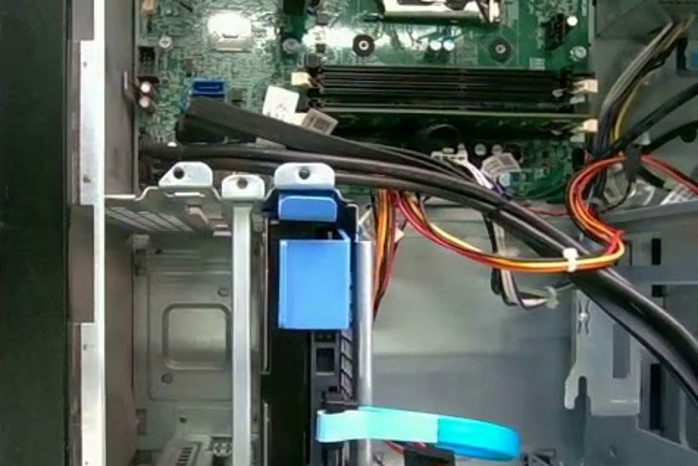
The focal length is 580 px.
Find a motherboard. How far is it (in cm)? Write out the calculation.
Location: (428, 36)
Edges: (138, 61), (588, 61)
Size in the image = 588 − 138 = 450 px
Physical size ≈ 24.3 cm
Depth = focal length × physical size / size in the image = 580 × 24.3 / 450 = 31.3 cm
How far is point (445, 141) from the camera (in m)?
0.294
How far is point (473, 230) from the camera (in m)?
0.333
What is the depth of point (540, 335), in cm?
33.7
